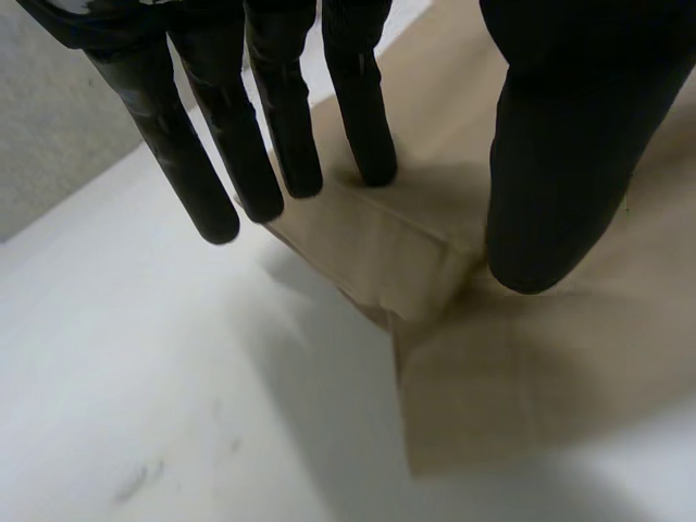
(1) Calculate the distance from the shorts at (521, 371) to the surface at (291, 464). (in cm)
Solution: 9.2
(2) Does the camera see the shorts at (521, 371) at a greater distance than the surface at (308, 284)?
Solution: no
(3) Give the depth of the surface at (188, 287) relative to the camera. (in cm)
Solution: 28.1
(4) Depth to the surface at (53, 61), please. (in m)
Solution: 0.557
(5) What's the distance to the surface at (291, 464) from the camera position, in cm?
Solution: 16.3
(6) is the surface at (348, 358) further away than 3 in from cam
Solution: yes
